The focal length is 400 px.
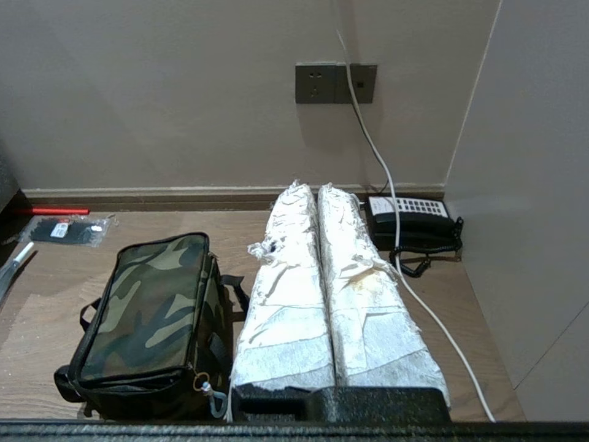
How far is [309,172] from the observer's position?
103.6 centimetres

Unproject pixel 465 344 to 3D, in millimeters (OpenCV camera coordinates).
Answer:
(346, 250, 812)

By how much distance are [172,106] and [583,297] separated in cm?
85.1

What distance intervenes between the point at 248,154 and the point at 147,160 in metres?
0.26

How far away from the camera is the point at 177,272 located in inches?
28.52

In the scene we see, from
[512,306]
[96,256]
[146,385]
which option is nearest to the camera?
[146,385]

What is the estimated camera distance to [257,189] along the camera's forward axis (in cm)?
106.8

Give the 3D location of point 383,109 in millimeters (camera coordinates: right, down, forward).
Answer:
(203, -256, 918)

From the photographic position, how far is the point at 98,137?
95.5 centimetres

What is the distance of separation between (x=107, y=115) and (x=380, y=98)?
0.63 m

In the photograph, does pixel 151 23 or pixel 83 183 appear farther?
pixel 83 183

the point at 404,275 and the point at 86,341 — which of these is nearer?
the point at 86,341

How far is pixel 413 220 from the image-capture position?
962 millimetres

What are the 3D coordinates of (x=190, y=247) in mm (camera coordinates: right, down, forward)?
(-206, 52, 775)

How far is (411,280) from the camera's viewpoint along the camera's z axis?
36.41 inches

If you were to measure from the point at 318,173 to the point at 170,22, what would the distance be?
0.49 meters

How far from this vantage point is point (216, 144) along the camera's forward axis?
0.97 meters

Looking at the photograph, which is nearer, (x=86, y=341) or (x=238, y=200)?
(x=86, y=341)

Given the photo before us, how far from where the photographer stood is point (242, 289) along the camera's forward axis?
2.953 ft

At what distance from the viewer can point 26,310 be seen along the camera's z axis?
870 mm

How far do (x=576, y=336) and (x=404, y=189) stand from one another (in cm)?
56.2

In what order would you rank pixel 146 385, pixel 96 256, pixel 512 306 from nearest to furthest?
1. pixel 146 385
2. pixel 512 306
3. pixel 96 256

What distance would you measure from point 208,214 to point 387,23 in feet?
2.10
